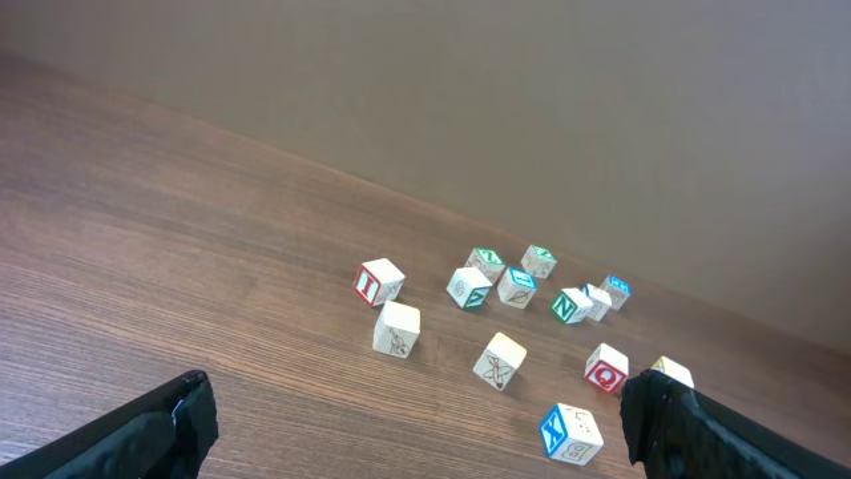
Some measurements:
Distance of the pale cube at (503, 354) from the gripper fingertips in inches?

11.0 in

The blue-faced cube at (572, 437) within 6 in of the fingers' ends? Yes or no?

No

